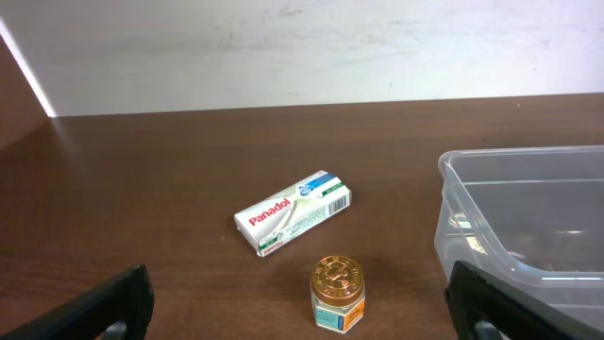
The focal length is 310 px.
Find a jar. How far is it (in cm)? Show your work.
Location: (336, 278)
Opposite edges: (311, 294), (364, 294)
Span in the image = 364 - 311 = 53 px
True span: about 3.8 cm
Depth = focal length * true span / span in the image = 310 * 3.8 / 53 = 22.2 cm
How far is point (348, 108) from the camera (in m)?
0.601
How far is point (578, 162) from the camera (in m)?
0.263
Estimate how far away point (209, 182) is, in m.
0.422
